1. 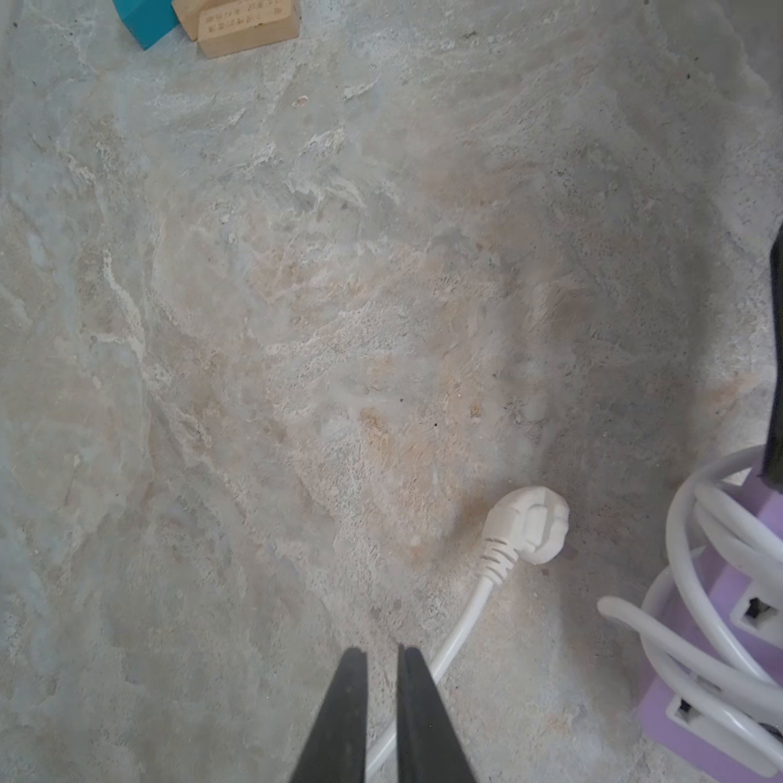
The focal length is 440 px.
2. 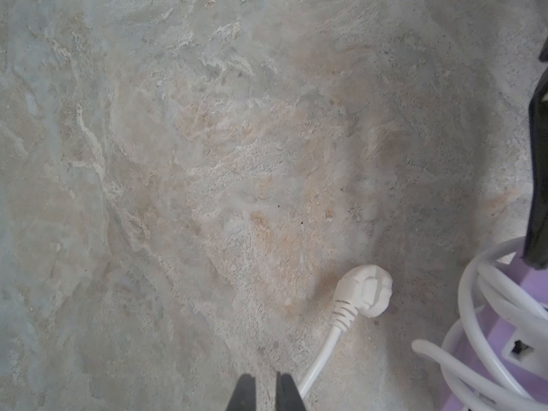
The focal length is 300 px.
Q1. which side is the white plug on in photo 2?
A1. Right

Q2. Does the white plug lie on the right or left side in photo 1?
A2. Right

